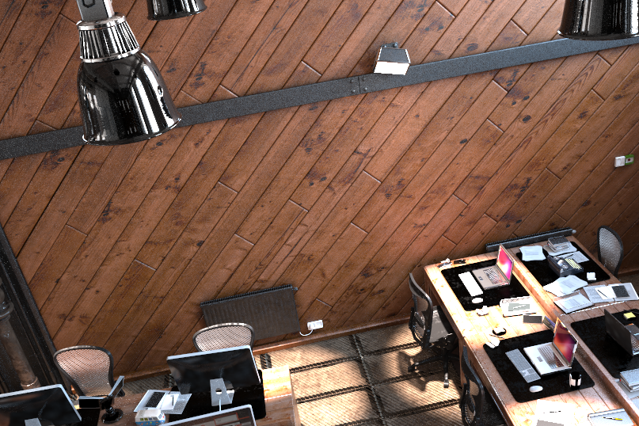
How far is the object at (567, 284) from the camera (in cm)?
705.3
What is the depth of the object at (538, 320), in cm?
656.8
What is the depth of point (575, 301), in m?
6.751
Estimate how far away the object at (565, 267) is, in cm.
727.7
